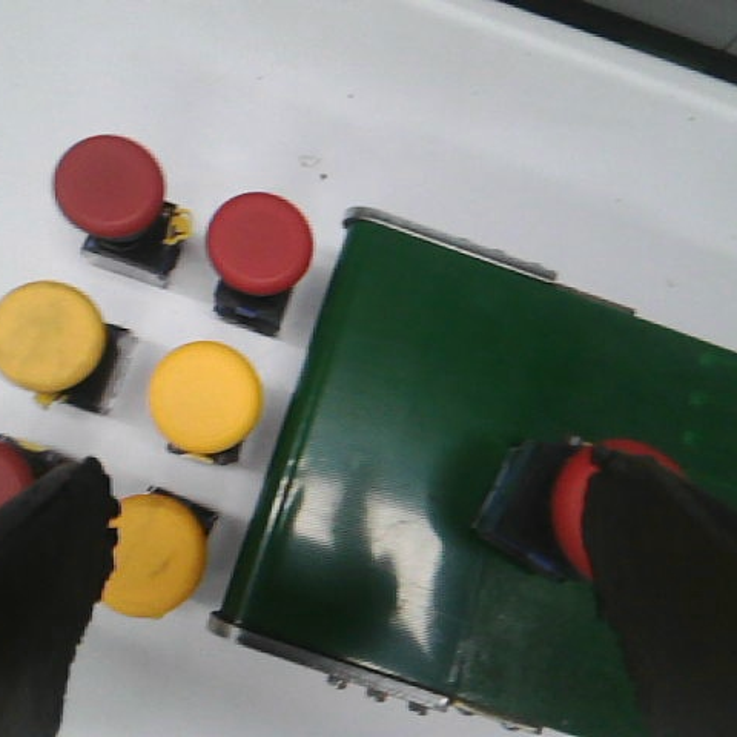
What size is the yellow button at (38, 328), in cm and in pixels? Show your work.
Real span ~ 3.8 cm
Edges: (5, 295), (86, 376)
Span in pixels = sqrt((86 - 5)**2 + (376 - 295)**2) = 115 px
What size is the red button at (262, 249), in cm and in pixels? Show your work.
Real span ~ 3.7 cm
Edges: (236, 196), (283, 290)
Span in pixels = sqrt((283 - 236)**2 + (290 - 196)**2) = 105 px
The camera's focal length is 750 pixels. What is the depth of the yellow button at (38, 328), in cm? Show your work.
Distance from the camera = focal length * real span / span in pixels = 750 * 3.8 / 115 = 24.8 cm
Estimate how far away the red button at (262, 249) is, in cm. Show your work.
Distance from the camera = focal length * real span / span in pixels = 750 * 3.7 / 105 = 26.4 cm
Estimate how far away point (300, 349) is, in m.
0.335
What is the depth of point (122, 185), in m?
0.264
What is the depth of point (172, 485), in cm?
31.8
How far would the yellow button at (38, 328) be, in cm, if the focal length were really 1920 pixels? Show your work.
Distance from the camera = focal length * real span / span in pixels = 1920 * 3.8 / 115 = 63.4 cm
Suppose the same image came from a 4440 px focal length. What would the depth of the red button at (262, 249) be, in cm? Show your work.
Distance from the camera = focal length * real span / span in pixels = 4440 * 3.7 / 105 = 156.5 cm
